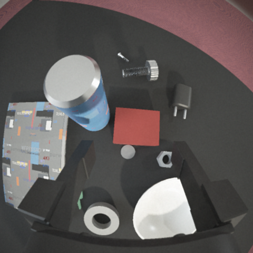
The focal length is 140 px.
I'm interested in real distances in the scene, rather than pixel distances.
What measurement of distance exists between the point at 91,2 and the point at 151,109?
2236 millimetres

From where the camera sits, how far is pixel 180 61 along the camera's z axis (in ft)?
0.869

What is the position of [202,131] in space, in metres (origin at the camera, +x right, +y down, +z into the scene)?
(0.147, 0.009, 0.239)

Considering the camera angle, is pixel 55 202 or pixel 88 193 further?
pixel 88 193

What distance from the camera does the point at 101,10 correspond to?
0.287 m

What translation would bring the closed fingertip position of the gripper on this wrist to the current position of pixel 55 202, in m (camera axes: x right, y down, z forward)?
(-0.045, 0.017, -0.073)

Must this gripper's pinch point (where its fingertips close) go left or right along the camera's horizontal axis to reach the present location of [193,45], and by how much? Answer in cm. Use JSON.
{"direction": "right", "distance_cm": 16.1}

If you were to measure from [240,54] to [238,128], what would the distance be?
2210 mm

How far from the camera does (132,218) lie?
205 millimetres

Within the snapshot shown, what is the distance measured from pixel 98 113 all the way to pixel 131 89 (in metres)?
0.115

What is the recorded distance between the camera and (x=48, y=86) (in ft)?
0.327

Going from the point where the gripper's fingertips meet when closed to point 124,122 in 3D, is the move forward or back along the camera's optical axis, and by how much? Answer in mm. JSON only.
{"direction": "forward", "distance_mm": 73}

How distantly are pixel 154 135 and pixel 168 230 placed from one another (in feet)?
0.584

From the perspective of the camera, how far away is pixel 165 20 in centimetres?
139.9

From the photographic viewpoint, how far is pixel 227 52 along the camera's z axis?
1.383m

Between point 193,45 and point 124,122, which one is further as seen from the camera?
point 193,45

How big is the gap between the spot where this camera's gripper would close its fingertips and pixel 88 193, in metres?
0.139

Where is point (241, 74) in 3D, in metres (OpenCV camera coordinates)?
(1.576, -0.725, 1.332)

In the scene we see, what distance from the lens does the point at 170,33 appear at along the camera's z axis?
0.281 meters

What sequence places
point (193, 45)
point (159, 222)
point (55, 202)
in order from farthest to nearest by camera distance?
point (193, 45) → point (159, 222) → point (55, 202)

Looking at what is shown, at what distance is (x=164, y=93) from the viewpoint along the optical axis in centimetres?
24.8

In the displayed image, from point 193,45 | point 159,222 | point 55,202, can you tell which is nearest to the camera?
point 55,202

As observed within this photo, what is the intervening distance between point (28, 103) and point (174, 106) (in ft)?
0.888

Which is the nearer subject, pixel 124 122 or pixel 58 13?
pixel 124 122

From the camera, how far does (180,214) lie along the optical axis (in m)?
0.205

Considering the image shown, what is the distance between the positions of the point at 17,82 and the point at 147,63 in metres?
0.292

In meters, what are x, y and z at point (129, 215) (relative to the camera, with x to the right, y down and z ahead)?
(0.004, 0.155, 0.206)
